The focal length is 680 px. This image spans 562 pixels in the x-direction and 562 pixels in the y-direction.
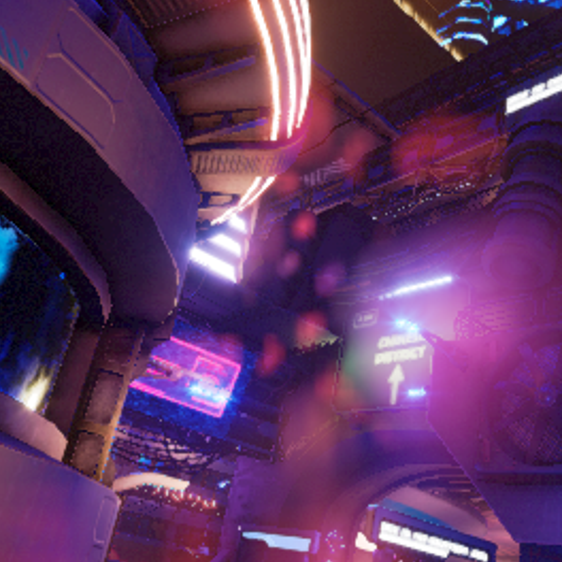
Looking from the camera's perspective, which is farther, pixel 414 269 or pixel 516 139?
pixel 414 269

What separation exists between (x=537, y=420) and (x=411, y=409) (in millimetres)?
10899

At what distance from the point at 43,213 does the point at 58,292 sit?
828mm

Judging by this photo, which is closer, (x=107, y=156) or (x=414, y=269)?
(x=107, y=156)

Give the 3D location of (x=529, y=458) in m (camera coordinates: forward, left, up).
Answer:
(17.88, -6.60, -4.70)

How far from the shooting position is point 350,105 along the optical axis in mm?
11773

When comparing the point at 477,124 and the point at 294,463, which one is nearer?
the point at 294,463

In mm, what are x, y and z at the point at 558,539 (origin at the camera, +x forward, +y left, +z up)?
(17109, -7067, -6550)

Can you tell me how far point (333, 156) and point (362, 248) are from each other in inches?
1123

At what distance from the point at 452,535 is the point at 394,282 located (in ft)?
55.8

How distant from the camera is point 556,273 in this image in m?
26.2

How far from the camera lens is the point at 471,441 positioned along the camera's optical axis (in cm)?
2031

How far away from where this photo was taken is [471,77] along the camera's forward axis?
188 ft

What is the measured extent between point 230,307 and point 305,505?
1109 cm

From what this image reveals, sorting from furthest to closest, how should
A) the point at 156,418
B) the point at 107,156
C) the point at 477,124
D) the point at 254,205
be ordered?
the point at 254,205 > the point at 477,124 > the point at 156,418 > the point at 107,156

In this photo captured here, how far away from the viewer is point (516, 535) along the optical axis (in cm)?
1803

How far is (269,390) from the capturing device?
3621cm

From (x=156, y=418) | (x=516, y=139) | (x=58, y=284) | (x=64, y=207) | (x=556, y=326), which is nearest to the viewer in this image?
(x=64, y=207)

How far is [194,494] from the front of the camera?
184 feet

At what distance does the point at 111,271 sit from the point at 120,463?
169 feet

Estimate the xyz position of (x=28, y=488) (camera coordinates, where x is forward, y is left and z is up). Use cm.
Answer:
(361, 130, -108)

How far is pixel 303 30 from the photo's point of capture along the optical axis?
5512 millimetres

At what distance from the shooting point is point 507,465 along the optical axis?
18.0 m
